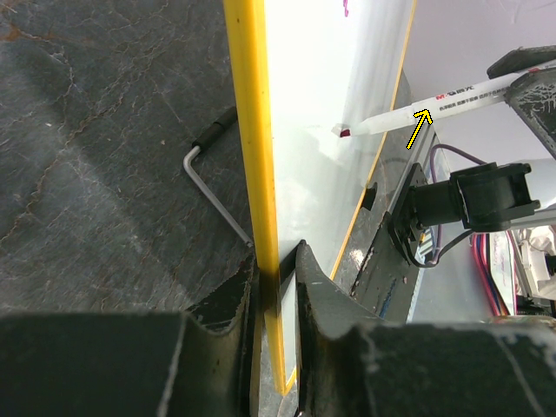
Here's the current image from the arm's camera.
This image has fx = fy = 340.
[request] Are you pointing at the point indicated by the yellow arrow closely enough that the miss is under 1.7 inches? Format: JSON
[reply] {"estimate": false}
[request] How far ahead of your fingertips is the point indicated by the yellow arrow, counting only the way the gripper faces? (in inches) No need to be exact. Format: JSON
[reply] {"estimate_in": 2}
